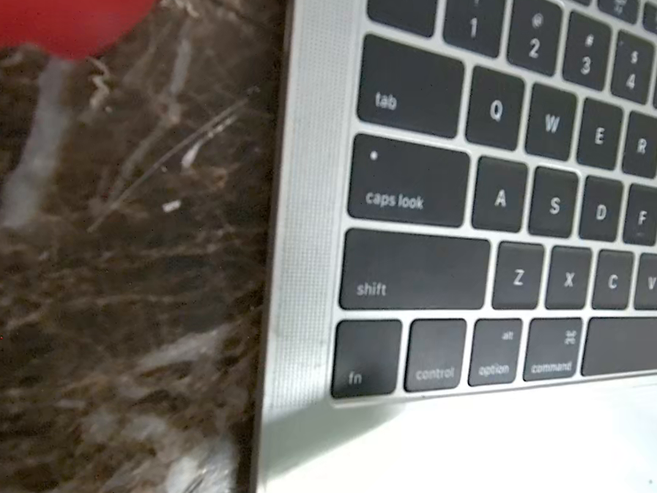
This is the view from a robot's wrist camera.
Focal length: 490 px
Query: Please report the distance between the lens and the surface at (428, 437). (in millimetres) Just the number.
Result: 121
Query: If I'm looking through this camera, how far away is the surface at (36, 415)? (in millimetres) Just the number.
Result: 91
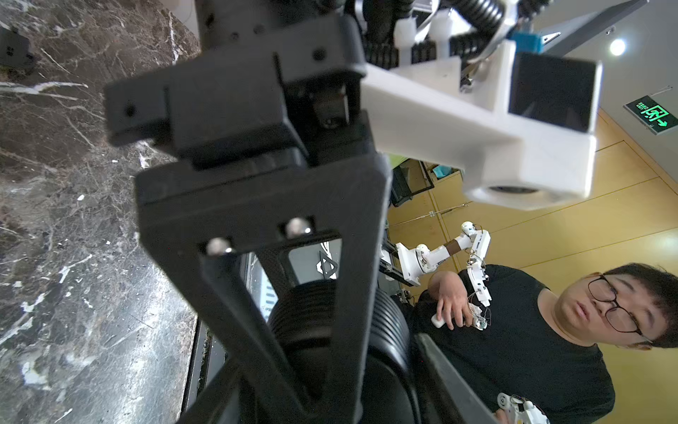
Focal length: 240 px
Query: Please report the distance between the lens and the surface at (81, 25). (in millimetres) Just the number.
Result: 306
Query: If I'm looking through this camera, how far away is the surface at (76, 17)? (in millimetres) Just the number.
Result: 305
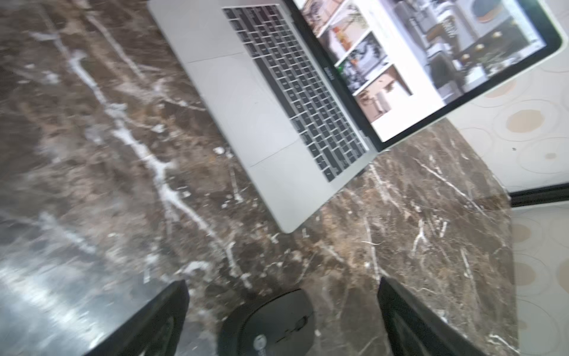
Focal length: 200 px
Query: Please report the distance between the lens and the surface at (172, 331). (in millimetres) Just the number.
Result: 84
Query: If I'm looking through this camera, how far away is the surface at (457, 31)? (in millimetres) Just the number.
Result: 239
